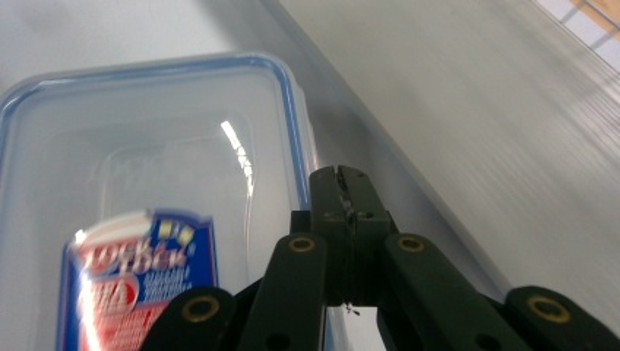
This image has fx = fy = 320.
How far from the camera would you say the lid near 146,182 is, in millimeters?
Around 186 millimeters
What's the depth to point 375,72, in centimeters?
Around 21 centimeters
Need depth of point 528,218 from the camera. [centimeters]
Around 17 centimeters
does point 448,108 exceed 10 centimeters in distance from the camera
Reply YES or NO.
YES
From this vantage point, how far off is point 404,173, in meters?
Around 0.20 meters
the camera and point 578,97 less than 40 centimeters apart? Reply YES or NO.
YES
